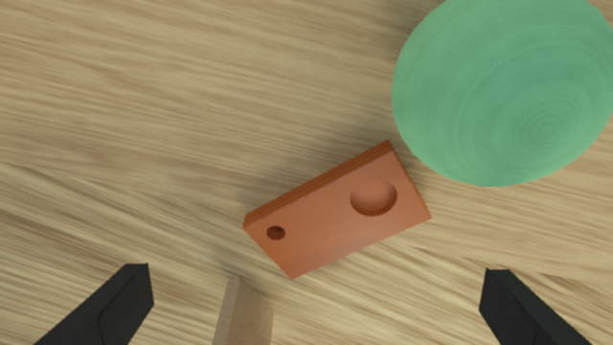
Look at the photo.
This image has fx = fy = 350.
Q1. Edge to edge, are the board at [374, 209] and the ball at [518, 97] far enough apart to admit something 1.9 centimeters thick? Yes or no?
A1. no

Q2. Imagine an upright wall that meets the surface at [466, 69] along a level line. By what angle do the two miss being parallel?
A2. around 40°

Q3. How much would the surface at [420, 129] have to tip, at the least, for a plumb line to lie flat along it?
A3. around 28°

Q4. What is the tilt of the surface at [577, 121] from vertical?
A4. around 80°

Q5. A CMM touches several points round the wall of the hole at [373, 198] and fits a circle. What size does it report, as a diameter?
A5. around 1.9 centimeters

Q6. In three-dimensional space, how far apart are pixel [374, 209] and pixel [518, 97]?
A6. around 8.2 centimeters

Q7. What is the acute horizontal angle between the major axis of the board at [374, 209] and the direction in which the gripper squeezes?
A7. around 32°

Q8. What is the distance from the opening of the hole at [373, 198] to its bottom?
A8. around 0.4 centimeters

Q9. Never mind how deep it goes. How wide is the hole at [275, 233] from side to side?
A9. around 0.8 centimeters

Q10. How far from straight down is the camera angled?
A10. around 32°

